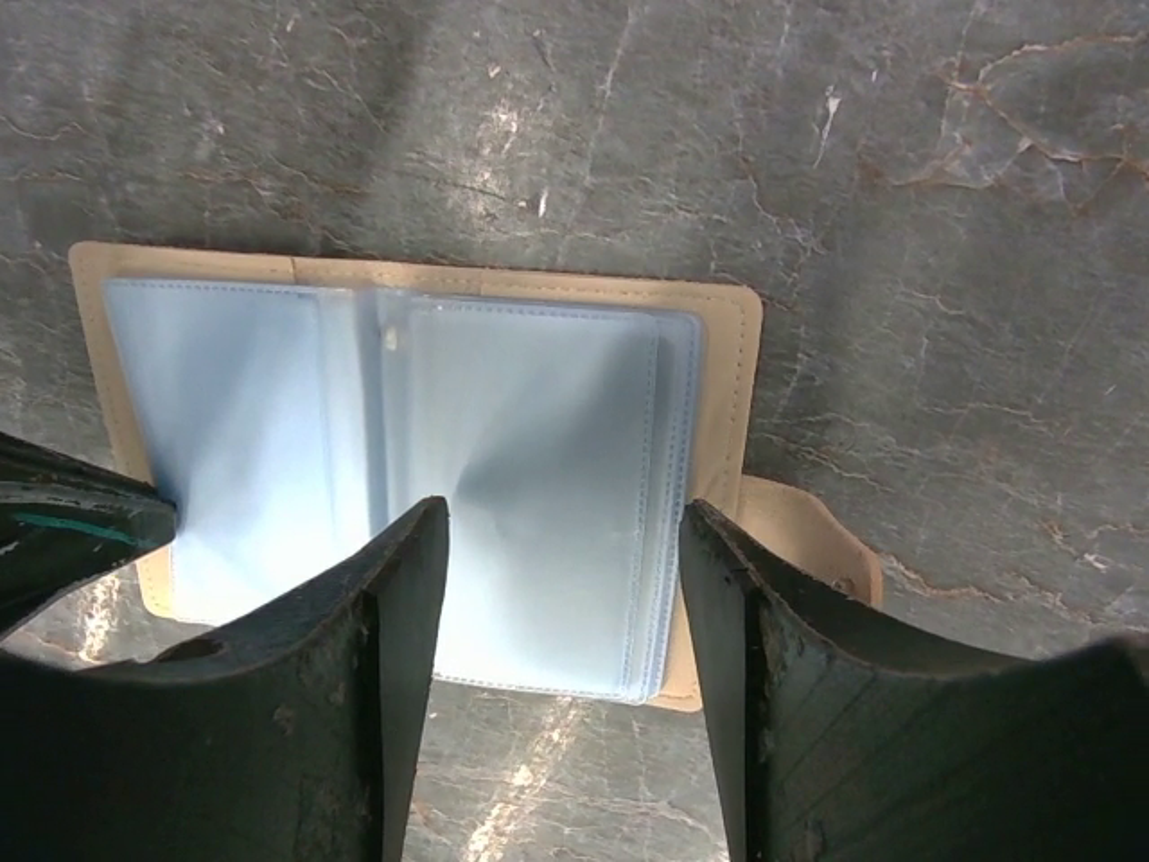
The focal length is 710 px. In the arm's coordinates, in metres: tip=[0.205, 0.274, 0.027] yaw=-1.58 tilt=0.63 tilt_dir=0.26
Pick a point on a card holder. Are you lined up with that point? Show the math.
Card holder: pixel (719, 378)
Spot straight below the gripper: (572, 494)
Error right in the picture ≈ 0.032 m
Error up in the picture ≈ 0.028 m
Picture right, in the arm's axes = (cos(yaw), sin(yaw)) = (cos(-1.58), sin(-1.58)) = (-0.009, -1.000)
Picture up, in the arm's axes = (-sin(yaw), cos(yaw)) = (1.000, -0.009)
Move = error right × picture right + error up × picture up = 0.032 × (-0.009, -1.000) + 0.028 × (1.000, -0.009) = (0.028, -0.032) m
Target = tip + move = (0.205, 0.274) + (0.028, -0.032) = (0.233, 0.242) m
Distance to move = √(0.028² + (-0.032)²) = 0.043 m
Lined up (within 0.02 m)? 0.043 ≥ 0.02, so no
